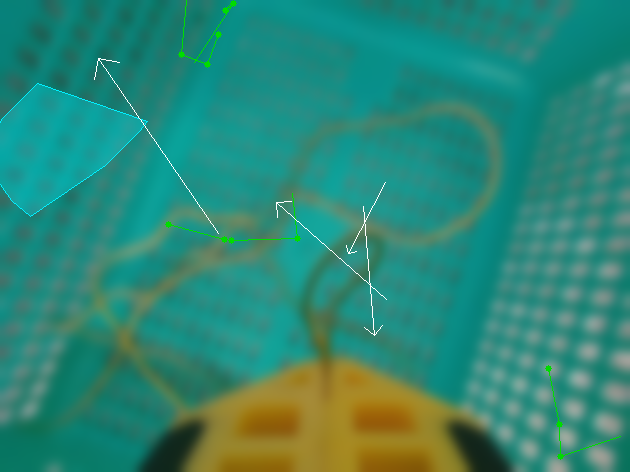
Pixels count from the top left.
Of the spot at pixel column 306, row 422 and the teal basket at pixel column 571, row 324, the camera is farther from the teal basket at pixel column 571, row 324.
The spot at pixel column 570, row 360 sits 145mm from the camera.
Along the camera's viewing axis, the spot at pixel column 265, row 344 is 207mm out.
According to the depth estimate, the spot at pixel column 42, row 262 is 170mm from the camera.
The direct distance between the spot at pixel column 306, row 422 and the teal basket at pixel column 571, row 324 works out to 133mm.
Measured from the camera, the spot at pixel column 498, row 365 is 181mm away.
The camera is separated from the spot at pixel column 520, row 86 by 225mm.
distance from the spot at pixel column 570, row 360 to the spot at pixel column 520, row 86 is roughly 159mm
